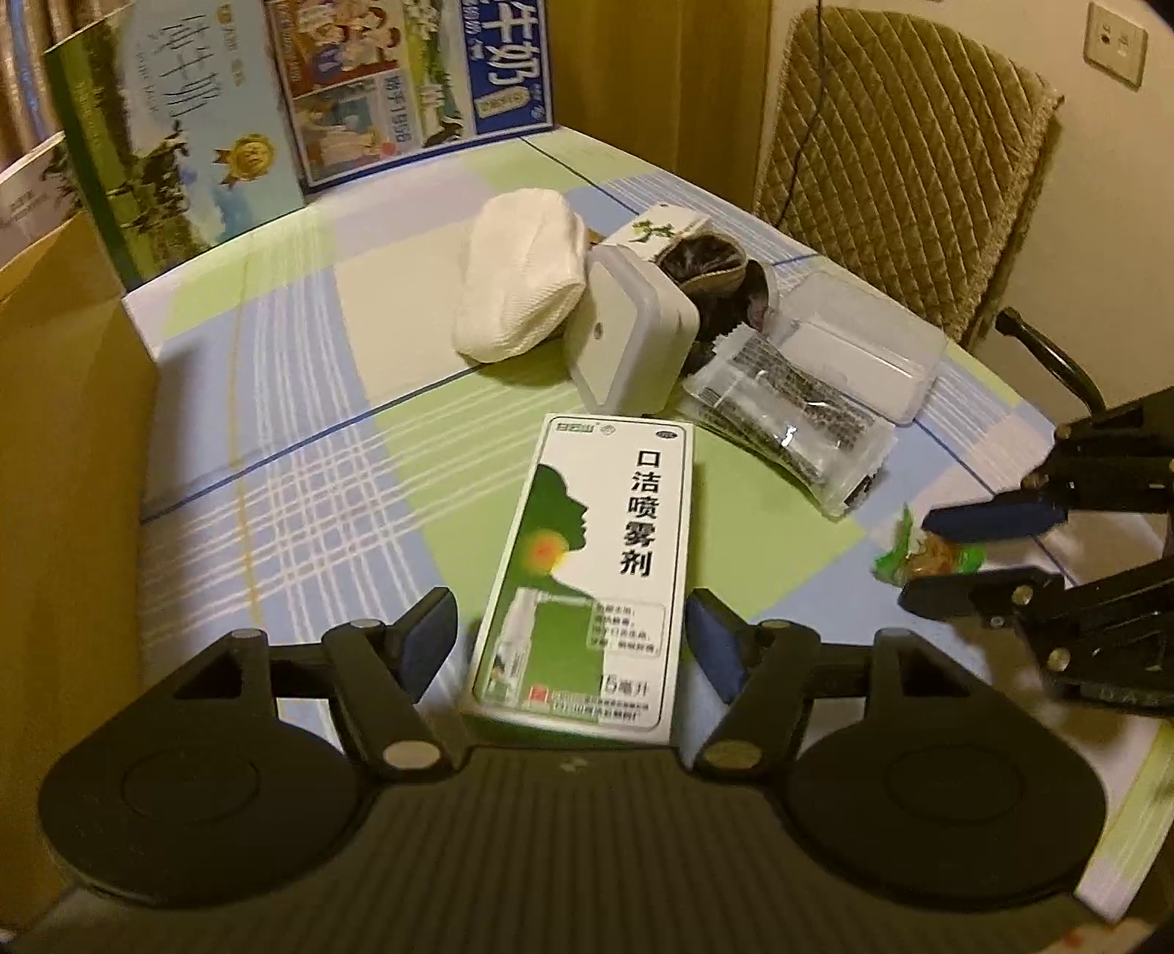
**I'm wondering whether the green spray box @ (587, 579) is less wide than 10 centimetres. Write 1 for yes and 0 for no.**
1

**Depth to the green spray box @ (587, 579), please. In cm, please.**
About 14.5 centimetres

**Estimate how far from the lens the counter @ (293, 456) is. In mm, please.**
About 237 millimetres

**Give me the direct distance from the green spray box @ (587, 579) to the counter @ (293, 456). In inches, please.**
About 6.7 inches

